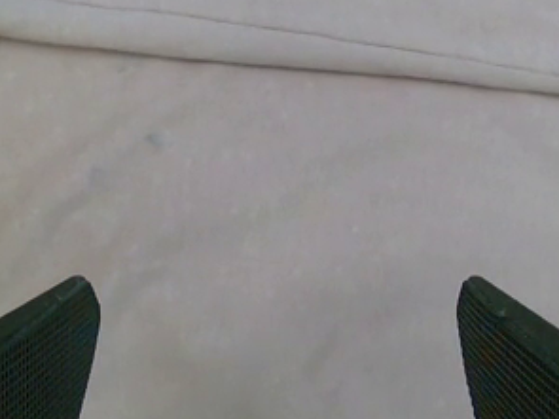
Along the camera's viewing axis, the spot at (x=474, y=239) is 27.8 cm out.
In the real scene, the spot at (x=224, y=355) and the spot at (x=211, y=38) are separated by 11.7 cm, point to point.
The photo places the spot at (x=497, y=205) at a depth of 28.0 cm.
